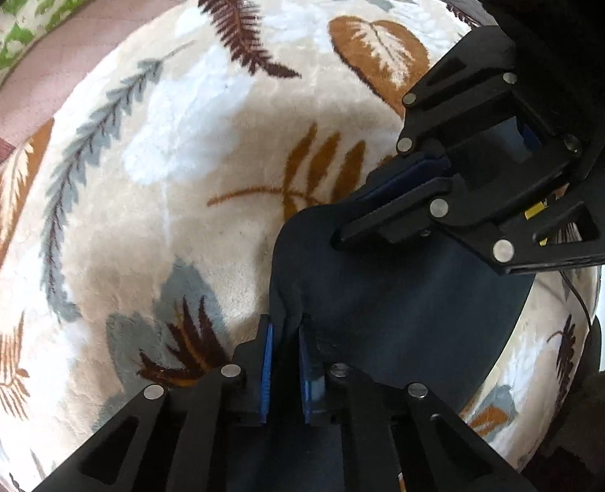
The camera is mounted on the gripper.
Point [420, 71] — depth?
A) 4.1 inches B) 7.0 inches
B) 7.0 inches
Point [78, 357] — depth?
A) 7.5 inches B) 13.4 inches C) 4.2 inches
C) 4.2 inches
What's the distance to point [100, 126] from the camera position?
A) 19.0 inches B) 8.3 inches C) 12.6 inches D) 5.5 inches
D) 5.5 inches
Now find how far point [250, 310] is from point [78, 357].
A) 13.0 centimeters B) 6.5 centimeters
A) 13.0 centimeters
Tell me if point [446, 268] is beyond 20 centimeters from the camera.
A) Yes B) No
B) No
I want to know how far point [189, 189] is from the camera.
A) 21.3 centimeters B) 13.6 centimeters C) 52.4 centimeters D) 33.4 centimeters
B) 13.6 centimeters
